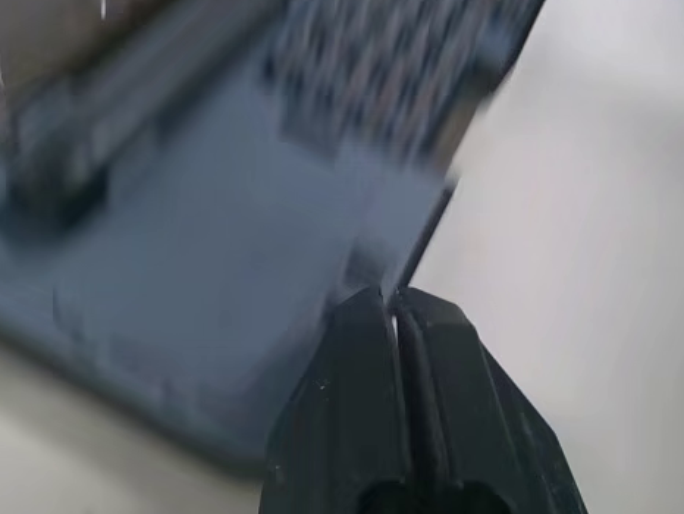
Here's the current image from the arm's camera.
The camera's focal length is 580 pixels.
* **the surface at (200, 408) camera depth (centimetres):** 9.4
* **camera depth of the surface at (546, 504) (centimetres):** 5.8
* **the surface at (156, 411) distance from viewpoint (centimetres):** 9.4
* **range the surface at (200, 408) to the surface at (535, 85) (centimetres):** 13.4
* **range to the surface at (445, 147) (centimetres):** 14.1
* **the surface at (122, 489) depth (centimetres):** 9.2
* **farthest of the surface at (535, 85) and the surface at (206, 416):** surface at (535, 85)
* **point-to-point distance the surface at (445, 147)–the surface at (206, 416) (centimetres):** 8.5
